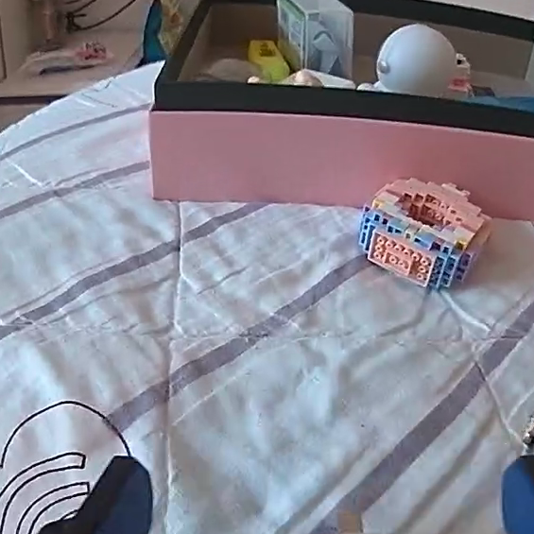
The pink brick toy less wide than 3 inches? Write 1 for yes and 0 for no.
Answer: 1
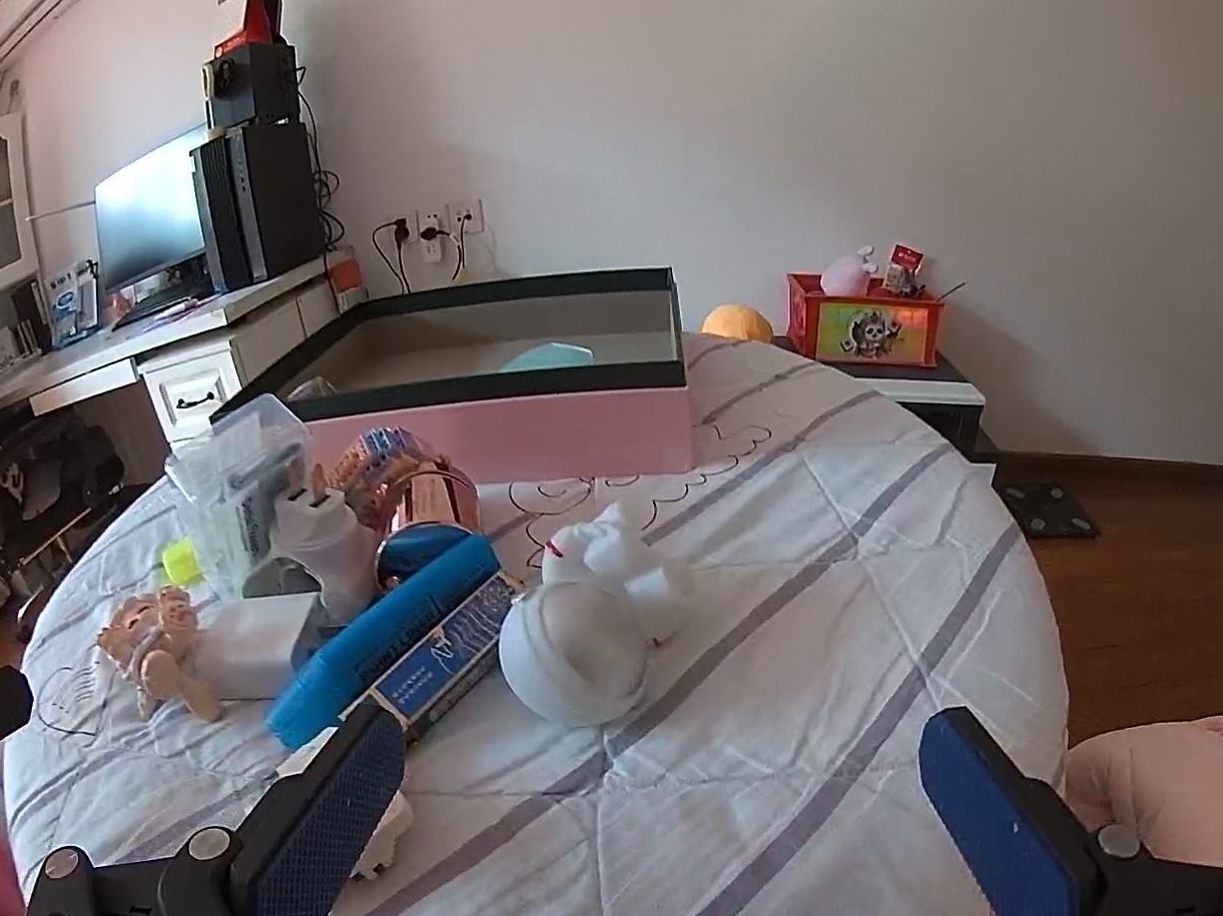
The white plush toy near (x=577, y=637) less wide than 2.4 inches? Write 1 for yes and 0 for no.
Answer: 1
